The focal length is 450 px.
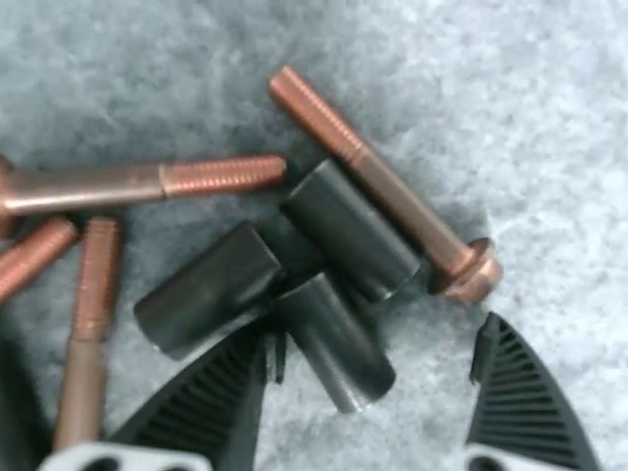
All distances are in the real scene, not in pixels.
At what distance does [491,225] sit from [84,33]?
10.3 cm

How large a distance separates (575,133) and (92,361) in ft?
0.418

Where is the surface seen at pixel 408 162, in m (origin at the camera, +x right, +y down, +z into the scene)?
(0.022, -0.018, 0.106)

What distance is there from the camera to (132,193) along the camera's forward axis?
0.329 feet

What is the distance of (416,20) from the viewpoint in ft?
0.339

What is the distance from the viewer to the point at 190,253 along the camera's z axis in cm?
10.5

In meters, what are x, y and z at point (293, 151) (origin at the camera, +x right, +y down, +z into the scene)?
(-0.005, -0.020, 0.104)

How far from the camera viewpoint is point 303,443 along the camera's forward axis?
110 mm

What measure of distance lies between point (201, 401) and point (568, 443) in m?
0.067

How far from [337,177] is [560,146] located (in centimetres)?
5.8

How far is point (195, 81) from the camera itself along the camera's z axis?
101mm

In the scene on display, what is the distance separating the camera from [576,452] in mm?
75

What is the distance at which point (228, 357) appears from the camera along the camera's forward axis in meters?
0.098

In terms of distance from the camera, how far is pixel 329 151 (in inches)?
3.93

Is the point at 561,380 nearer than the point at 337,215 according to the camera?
No

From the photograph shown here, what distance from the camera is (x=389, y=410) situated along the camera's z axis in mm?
111

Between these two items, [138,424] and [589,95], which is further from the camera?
[589,95]

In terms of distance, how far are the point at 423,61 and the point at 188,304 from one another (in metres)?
0.077

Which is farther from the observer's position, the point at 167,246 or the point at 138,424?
the point at 167,246

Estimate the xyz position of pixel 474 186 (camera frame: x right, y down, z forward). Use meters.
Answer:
(0.039, -0.012, 0.108)

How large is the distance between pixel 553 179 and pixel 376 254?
0.051m
